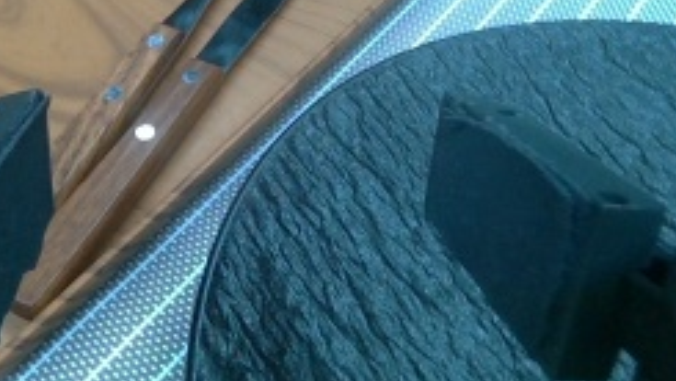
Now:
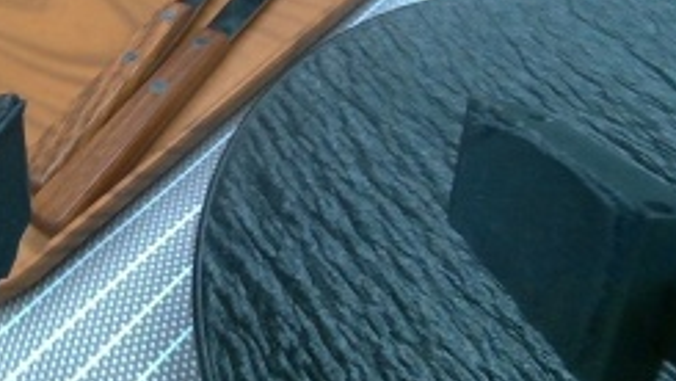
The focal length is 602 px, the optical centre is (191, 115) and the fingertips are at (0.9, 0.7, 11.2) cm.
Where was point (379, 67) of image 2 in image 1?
[393, 120]
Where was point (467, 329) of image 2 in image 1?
out of view
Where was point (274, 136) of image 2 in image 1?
[276, 208]
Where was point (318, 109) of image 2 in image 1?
[325, 172]
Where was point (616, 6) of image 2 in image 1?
[657, 52]
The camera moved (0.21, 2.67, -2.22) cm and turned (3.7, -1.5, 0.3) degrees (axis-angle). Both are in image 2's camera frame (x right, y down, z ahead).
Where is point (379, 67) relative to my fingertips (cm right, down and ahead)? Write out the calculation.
Same point in image 1: (393, 120)
Lens distortion: small
Without the rotation = (393, 120) rotated by (-3.7, 1.5, -0.3) degrees = (411, 158)
Parallax in y = 158 − 67 = 91 px
Pixels from centre = 158 − 115 = 43 px
Depth = (focal length × move down − pixels from centre × move ahead) ÷ parallax = (602 × 2.67 − 43 × (-2.22)) ÷ 91 = (1607.34 − (-95.46)) ÷ 91 = 1702.8 ÷ 91 = 18.7 cm
Right of the camera = (x − centre x) × depth ÷ focal length = (379 − 191) × 18.7 ÷ 602 = 5.8 cm
Down from the camera = (y − centre y) × depth ÷ focal length = (67 − 115) × 18.7 ÷ 602 = -1.5 cm
From the fingertips = (right, down, depth) − fingertips = (5.8, -1.5, 18.7) − (0.9, 0.7, 11.2) = (4.9, -2.2, 7.5) cm
Between the fingers? no
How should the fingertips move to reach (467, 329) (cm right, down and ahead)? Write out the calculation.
Same point in image 1: out of view, so can't triangulate
Depth ≈ 13.4 cm
Right of the camera = (x − centre x) × depth ÷ focal length = (467 − 191) × 13.4 ÷ 602 = 6.1 cm
Down from the camera = (y − centre y) × depth ÷ focal length = (329 − 115) × 13.4 ÷ 602 = 4.8 cm
From the fingertips = (right, down, depth) − fingertips = (6.1, 4.8, 13.4) − (0.9, 0.7, 11.2) = (5.2, 4.1, 2.2) cm
Between the fingers? no
